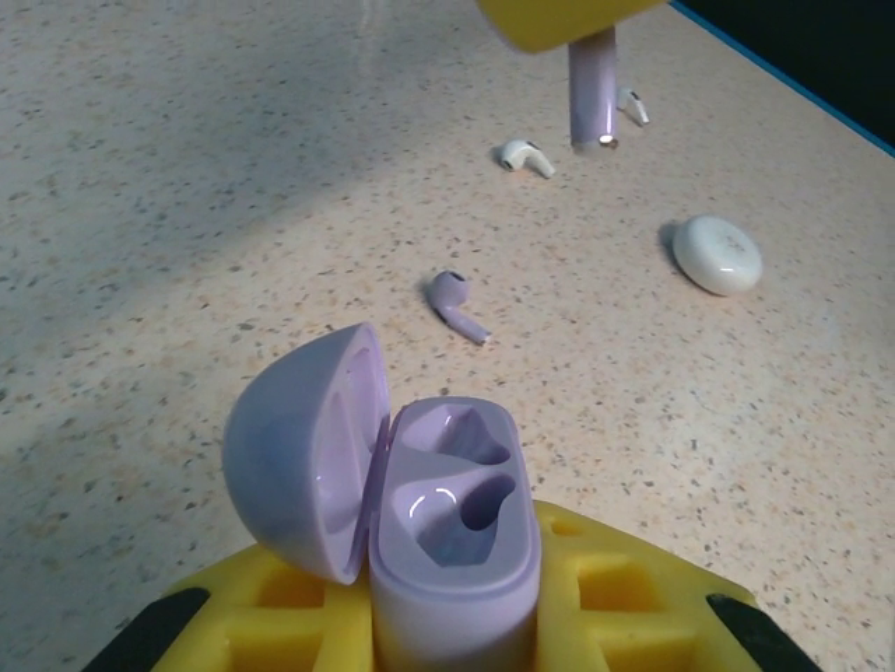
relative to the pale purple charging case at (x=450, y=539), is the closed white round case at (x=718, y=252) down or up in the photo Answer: up
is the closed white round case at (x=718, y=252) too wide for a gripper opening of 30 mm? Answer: Yes.
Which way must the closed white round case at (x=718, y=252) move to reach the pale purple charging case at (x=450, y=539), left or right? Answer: left
